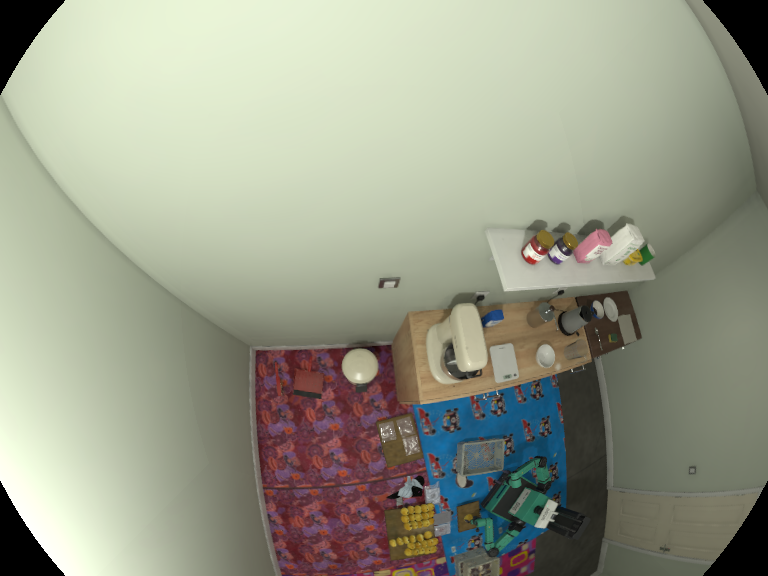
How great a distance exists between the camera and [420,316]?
4.761 ft

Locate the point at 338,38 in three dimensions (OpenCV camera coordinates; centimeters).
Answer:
(-7.1, -39.0, 26.6)

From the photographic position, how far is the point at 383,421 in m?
1.838

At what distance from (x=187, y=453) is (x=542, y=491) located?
228.5 centimetres

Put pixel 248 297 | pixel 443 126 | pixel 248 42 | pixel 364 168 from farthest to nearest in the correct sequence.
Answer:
pixel 248 297
pixel 364 168
pixel 443 126
pixel 248 42

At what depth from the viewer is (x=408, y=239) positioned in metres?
0.815

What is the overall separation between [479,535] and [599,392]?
2028 millimetres

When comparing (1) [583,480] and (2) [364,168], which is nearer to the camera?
(2) [364,168]

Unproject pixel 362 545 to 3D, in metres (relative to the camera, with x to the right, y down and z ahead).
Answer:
(-0.178, 2.128, 1.377)

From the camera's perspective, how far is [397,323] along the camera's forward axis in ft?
5.436

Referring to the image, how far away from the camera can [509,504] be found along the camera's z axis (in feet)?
4.611

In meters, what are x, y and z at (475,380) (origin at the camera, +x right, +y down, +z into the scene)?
(0.509, 0.515, 1.317)

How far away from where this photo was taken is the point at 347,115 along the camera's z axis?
16.11 inches

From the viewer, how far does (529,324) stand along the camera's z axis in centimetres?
148.1

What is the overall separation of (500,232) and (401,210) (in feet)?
1.140

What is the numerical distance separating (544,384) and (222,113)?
2898 mm

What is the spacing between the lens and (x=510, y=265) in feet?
2.374

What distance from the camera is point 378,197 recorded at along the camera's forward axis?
63.0cm

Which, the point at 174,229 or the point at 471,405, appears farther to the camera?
the point at 471,405

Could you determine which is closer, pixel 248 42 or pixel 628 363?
pixel 248 42

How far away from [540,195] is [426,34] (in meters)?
0.562

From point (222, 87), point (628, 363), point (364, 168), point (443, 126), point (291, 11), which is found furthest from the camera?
point (628, 363)

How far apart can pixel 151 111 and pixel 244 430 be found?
1.984 meters
